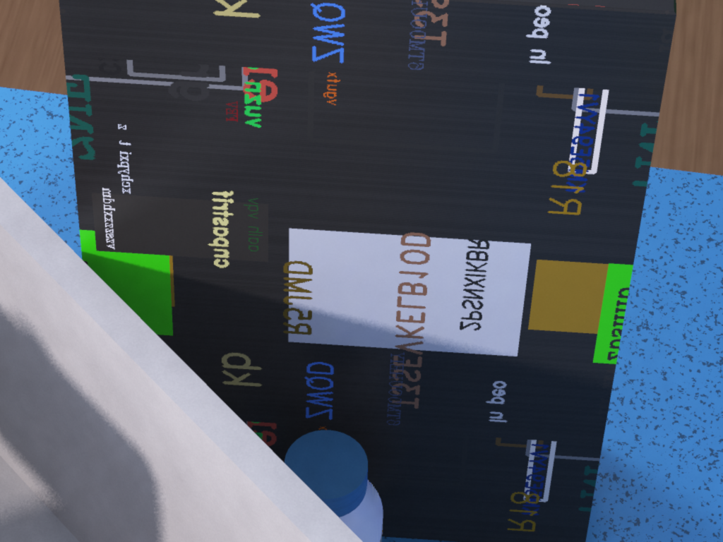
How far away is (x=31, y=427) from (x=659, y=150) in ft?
3.957

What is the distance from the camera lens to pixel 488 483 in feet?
3.287

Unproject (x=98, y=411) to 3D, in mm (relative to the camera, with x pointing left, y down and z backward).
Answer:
(94, 50, -930)

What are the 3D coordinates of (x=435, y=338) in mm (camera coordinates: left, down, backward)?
(-26, 24, -933)

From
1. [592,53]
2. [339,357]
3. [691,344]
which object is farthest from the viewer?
[691,344]

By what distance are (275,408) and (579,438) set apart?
11.4 cm

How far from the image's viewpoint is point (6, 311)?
95.4 cm

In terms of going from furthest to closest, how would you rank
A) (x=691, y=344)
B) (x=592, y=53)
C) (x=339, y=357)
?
(x=691, y=344) → (x=339, y=357) → (x=592, y=53)

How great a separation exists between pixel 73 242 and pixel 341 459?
0.774 ft

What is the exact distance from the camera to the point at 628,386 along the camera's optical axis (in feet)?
3.563

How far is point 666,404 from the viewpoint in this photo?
3.545ft

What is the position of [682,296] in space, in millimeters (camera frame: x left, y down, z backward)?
(-137, 11, -1116)

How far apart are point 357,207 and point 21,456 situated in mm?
222

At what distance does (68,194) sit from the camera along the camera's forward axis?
3.750 ft

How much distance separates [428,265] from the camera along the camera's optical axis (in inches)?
35.46

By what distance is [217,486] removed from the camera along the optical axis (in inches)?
34.43

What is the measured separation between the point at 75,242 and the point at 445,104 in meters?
0.329

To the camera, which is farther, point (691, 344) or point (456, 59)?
point (691, 344)

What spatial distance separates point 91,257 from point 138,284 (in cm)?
2.1

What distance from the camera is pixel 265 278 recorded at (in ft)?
2.991

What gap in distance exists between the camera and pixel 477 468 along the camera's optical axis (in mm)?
994

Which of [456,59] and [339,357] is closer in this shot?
[456,59]
